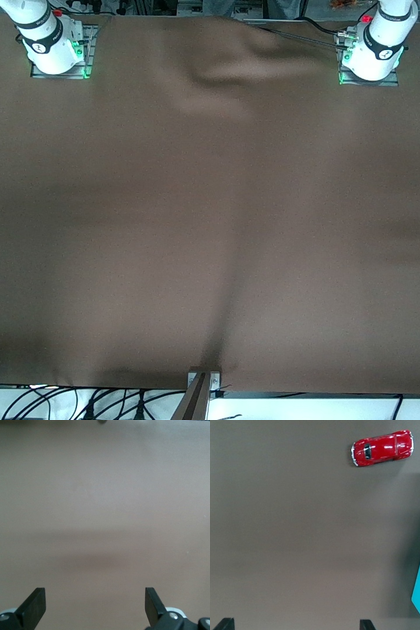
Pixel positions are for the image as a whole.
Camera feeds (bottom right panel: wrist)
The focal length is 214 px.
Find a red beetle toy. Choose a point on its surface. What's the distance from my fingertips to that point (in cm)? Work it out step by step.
Where the fingertips would meet: at (299, 624), depth ≈ 16.4 cm
Red beetle toy: at (382, 447), depth ≈ 36.5 cm
Forward = object depth - fingertip depth = 36.5 - 16.4 = 20.1 cm
Right of the fingertips ≈ 13.1 cm
Down from the fingertips ≈ -23.1 cm
Straight-line distance = √(forward² + right² + down²) = √(20.1² + 13.1² + (-23.1)²) = 33.3 cm
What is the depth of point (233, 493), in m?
0.407
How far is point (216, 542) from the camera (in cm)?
43.6
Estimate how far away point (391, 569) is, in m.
0.476
